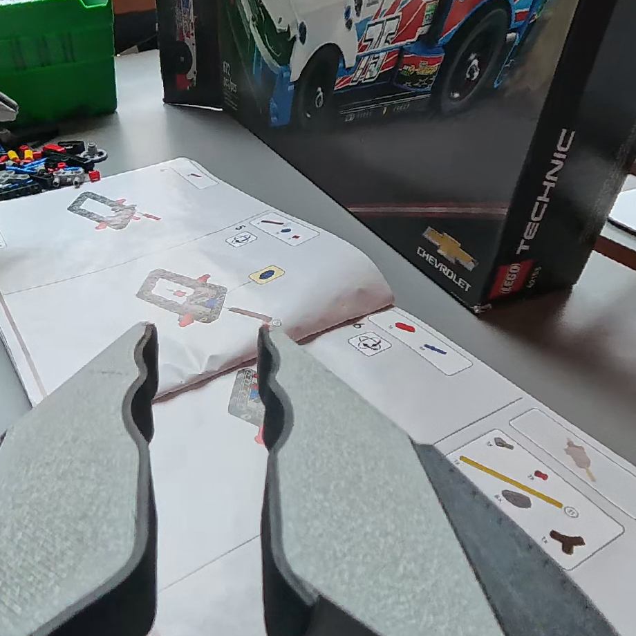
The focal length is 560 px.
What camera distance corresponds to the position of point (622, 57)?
10.35 inches

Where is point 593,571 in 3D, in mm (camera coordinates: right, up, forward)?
(88, -86, 196)

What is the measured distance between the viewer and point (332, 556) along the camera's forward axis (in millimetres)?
73

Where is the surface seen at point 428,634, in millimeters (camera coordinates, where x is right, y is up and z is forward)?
(12, -37, 65)

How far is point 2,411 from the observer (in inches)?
9.07

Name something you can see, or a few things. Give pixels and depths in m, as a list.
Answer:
- instruction booklet (121, 251): 0.346 m

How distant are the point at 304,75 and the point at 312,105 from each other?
0.024 m

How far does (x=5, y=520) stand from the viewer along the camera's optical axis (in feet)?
0.226

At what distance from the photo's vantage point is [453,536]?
0.079 m

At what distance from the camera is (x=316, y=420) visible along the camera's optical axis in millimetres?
100

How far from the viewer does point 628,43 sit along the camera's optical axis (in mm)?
260

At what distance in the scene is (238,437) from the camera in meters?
0.226
